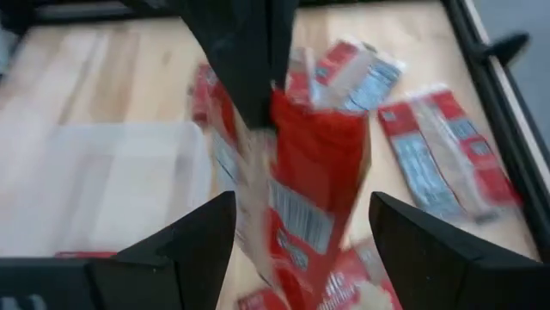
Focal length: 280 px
The gripper's remaining advance to be level with the red popcorn bag at (455, 176) is 178 millimetres.
The TCP must translate sideways to align with the red popcorn bag at (455, 176), by 184 millimetres right.
